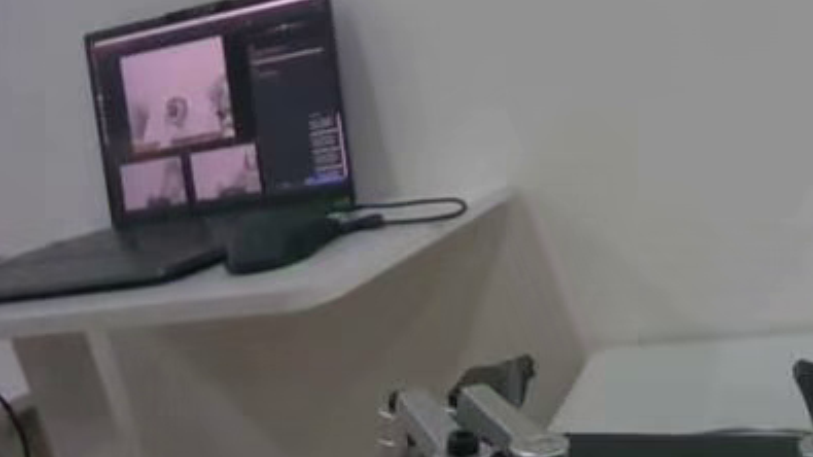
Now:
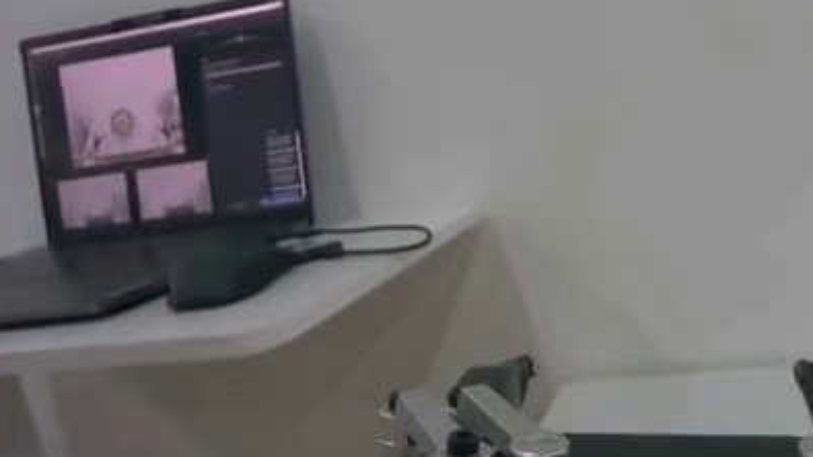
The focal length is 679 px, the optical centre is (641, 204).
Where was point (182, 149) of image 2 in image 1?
[232, 133]
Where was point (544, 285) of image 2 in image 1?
[575, 258]
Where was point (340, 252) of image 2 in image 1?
[380, 223]
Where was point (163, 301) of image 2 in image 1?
[222, 266]
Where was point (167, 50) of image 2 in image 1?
[217, 39]
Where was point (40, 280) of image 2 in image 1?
[106, 253]
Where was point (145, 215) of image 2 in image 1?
[199, 195]
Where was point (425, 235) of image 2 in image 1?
[460, 206]
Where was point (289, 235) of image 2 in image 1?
[333, 210]
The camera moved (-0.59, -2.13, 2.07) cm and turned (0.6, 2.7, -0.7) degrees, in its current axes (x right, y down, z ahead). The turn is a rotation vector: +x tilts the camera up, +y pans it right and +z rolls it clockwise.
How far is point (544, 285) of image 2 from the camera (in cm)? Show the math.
In image 1: (575, 258)
Lens distortion: small
Without the rotation = (575, 258) rotated by (-0.6, -2.7, 0.7) degrees = (542, 264)
Parallax in y = 264 - 285 = -21 px
Pixels from centre = 264 - 204 = 60 px
Depth = (focal length × move down - pixels from centre × move ahead) / parallax = (679 × (-2.13) - 60 × 2.07) / (-21) = (-1446.27 - 124.2) / (-21) = -1570.47 / (-21) = 74.8 cm
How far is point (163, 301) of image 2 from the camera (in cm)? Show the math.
In image 1: (222, 266)
Lens distortion: small
Without the rotation = (222, 266) rotated by (-0.6, -2.7, 0.7) degrees = (175, 270)
Parallax in y = 270 - 301 = -31 px
Pixels from centre = 270 - 204 = 66 px
Depth = (focal length × move down - pixels from centre × move ahead) / parallax = (679 × (-2.13) - 66 × 2.07) / (-31) = (-1446.27 - 136.62) / (-31) = -1582.89 / (-31) = 51.1 cm
